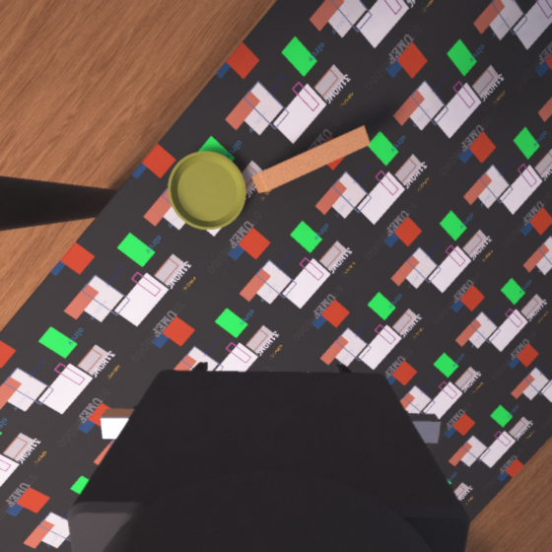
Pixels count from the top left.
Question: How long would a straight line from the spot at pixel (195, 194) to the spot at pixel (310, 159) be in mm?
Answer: 159 mm

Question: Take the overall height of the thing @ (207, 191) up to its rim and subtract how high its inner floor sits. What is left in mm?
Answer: 11 mm

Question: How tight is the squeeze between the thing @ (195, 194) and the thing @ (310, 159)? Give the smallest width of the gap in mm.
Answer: 13 mm

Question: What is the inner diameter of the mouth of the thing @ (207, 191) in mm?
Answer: 92 mm

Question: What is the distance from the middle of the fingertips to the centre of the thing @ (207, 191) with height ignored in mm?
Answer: 99 mm

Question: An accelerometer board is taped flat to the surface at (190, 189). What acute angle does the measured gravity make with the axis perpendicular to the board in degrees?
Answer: 0°

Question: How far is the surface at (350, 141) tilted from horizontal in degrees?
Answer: 0°

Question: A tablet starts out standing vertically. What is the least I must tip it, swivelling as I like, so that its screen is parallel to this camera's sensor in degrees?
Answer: 74°

